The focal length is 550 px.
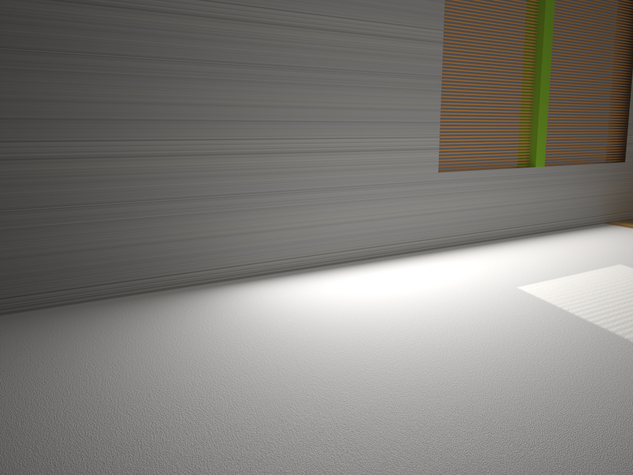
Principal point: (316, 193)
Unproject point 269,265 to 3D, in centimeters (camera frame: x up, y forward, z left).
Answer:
(-51, 389, 33)

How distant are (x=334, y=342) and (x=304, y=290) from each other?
2.80ft

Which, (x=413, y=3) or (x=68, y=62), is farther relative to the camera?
(x=413, y=3)

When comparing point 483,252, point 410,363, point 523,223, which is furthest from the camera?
point 523,223

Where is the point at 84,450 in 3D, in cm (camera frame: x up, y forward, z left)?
(-85, 181, 77)

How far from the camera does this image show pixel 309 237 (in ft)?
13.2

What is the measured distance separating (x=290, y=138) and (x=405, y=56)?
1209 millimetres

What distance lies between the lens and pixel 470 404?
213 centimetres

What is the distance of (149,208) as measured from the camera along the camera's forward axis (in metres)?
3.40

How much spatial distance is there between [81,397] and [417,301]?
1.96 m

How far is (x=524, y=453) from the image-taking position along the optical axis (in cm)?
182

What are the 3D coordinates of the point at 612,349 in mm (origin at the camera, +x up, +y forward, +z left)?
(-757, 2654, -1440)

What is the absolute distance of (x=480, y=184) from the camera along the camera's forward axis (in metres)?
4.91

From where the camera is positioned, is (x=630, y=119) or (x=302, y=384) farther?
(x=630, y=119)

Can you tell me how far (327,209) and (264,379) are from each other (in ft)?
6.29

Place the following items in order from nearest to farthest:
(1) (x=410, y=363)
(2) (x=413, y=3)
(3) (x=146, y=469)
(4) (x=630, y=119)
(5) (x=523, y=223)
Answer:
(3) (x=146, y=469) < (1) (x=410, y=363) < (2) (x=413, y=3) < (5) (x=523, y=223) < (4) (x=630, y=119)

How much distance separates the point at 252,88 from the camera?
12.0 ft

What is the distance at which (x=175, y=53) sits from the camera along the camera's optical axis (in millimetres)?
3373

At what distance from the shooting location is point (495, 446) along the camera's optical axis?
185 cm

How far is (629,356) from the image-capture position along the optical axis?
2.58m

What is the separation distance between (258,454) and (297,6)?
2912mm

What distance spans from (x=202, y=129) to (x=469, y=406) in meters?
2.29

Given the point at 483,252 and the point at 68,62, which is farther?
the point at 483,252
